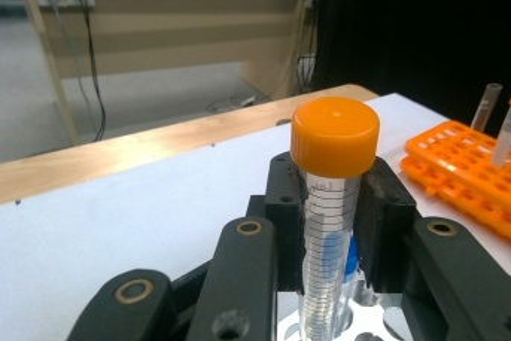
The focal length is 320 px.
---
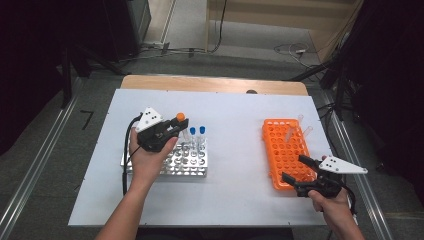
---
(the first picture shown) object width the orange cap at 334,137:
0.022 meters
